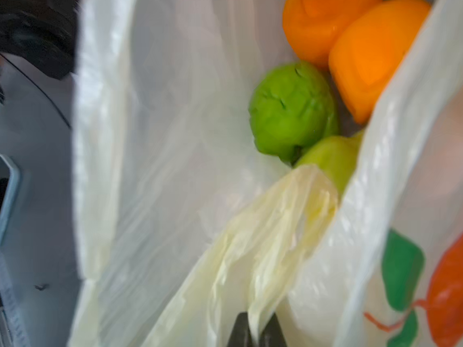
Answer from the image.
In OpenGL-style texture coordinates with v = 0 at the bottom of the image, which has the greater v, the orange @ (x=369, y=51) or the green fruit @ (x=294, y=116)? The orange
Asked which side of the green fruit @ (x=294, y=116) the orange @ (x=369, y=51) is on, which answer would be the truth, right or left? Right
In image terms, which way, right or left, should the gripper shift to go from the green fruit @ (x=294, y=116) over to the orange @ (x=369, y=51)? Right
